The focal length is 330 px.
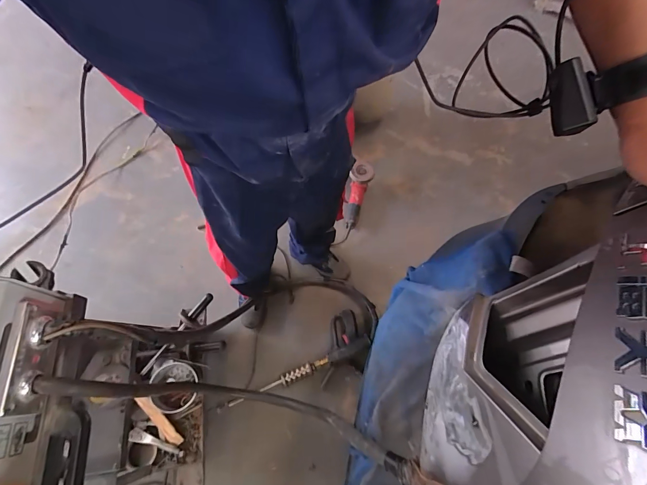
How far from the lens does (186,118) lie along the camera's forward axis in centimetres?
29.9

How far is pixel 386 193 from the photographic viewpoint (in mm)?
1533

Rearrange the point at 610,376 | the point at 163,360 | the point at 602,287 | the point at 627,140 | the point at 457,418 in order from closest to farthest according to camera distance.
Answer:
the point at 610,376 → the point at 602,287 → the point at 627,140 → the point at 457,418 → the point at 163,360

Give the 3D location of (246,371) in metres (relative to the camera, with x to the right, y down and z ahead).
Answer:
(-0.274, 0.459, 1.157)

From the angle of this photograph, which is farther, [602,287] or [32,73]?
[32,73]

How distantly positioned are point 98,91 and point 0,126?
52.6 centimetres

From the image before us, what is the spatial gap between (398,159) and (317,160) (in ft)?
3.88

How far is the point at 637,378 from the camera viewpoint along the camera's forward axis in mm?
236

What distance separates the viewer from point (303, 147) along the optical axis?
0.47 metres

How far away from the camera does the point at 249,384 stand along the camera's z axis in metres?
1.14

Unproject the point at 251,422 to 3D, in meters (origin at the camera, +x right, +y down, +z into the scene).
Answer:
(-0.246, 0.614, 1.110)

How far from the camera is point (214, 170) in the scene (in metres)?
0.51

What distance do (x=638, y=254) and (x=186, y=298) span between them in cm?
127.2

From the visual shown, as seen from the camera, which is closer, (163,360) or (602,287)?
(602,287)

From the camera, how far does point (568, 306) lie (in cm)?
37.0

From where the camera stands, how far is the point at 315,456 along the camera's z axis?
3.432 ft

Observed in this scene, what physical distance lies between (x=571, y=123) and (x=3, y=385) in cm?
78.1

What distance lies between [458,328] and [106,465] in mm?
796

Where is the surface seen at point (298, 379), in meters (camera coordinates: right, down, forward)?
(-0.084, 0.467, 1.112)

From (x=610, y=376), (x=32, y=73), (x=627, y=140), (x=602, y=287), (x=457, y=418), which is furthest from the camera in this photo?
(x=32, y=73)

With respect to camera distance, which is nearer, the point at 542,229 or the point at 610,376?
the point at 610,376

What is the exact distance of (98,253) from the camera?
133.8cm

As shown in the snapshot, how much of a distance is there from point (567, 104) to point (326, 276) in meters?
1.02
